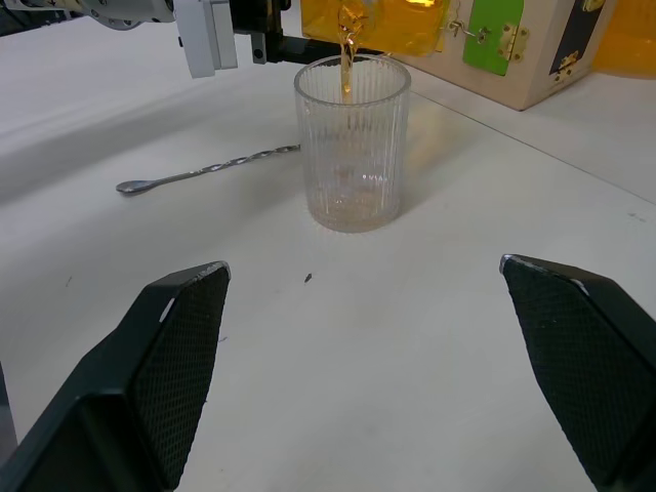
Query: Need the camera-distance difference: the liquid located at <347, 63> minus pixel <180, 301>.
A. 0.180 m
B. 0.374 m
C. 0.087 m
D. 0.776 m
Result: A
Query: Compute the depth of pixel <459, 131> in camera coordinates.
A. 0.217 m
B. 0.356 m
Result: B
Query: camera to pixel <586, 118> distance pls
A. 0.358 m
B. 0.705 m
C. 1.391 m
D. 0.181 m
Result: A
Query: How do pixel <549, 117> and pixel <299, 298> compare, which is closer to the camera?
A. pixel <549, 117>
B. pixel <299, 298>
Result: B
